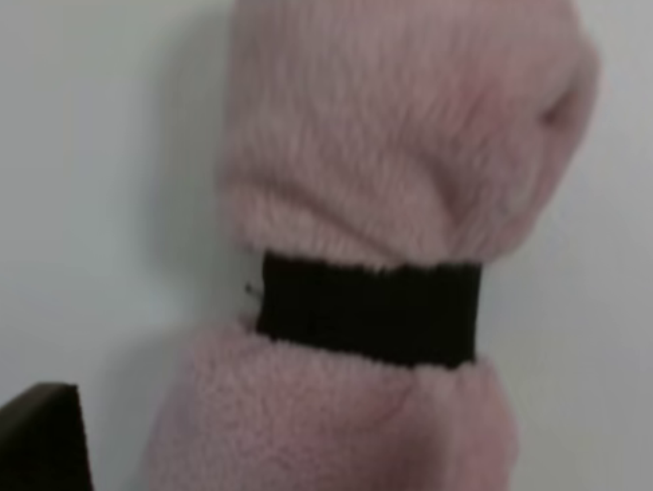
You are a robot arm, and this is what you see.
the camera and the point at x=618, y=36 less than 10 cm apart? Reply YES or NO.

NO

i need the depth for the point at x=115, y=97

19.7 cm

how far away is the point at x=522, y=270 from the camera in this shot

19.2 cm

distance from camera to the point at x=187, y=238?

19.6 cm

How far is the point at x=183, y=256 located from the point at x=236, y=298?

1.6 cm

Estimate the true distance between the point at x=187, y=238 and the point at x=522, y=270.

8.0 cm

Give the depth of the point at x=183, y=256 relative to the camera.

19.6 cm

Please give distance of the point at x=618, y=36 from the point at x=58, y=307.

14.8 cm

